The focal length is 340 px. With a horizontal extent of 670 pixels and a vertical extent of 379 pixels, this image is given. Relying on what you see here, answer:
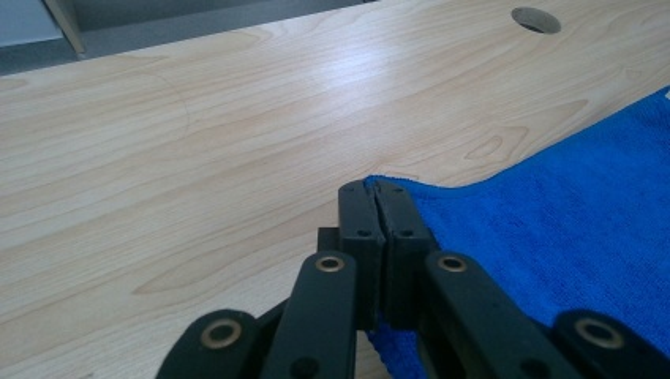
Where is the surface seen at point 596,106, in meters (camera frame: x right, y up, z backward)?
(0.202, 0.064, -0.263)

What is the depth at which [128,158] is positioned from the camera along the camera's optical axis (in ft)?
0.630

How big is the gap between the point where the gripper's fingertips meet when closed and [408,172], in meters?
0.100

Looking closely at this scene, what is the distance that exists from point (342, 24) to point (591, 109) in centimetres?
21.1

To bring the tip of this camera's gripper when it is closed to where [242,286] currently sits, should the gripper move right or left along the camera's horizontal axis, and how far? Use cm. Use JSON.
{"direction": "left", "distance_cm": 5.2}

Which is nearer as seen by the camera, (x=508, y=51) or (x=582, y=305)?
(x=582, y=305)

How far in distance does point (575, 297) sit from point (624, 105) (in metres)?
0.188

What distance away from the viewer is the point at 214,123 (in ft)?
0.701

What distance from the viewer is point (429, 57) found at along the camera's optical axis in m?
0.280

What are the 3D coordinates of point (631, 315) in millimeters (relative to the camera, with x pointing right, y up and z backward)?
(145, -61, -167)

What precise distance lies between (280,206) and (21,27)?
130.5 cm

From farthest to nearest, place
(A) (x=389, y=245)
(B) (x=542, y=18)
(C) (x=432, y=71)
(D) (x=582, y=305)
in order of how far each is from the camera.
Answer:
(B) (x=542, y=18), (C) (x=432, y=71), (D) (x=582, y=305), (A) (x=389, y=245)

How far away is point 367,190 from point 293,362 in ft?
0.264

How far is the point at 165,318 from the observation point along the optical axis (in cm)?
14.6

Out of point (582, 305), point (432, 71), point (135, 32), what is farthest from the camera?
point (135, 32)

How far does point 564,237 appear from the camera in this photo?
7.51 inches

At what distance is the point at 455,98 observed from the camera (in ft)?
0.825

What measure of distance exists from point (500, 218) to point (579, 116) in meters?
0.128

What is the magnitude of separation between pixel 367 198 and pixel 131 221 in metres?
0.128

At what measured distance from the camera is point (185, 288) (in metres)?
0.154

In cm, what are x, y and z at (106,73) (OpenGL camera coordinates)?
(-15.6, 7.9, -23.1)

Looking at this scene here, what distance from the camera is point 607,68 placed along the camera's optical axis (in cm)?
29.7

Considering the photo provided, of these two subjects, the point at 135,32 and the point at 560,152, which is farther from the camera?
the point at 135,32

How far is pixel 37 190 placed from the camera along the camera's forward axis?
17.5 cm

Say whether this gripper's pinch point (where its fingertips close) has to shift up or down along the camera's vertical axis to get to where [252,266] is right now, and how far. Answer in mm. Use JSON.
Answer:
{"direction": "down", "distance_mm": 29}

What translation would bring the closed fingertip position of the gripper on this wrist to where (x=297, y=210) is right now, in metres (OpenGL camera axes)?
(-0.030, -0.004, -0.070)

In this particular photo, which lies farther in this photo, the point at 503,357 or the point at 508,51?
the point at 508,51
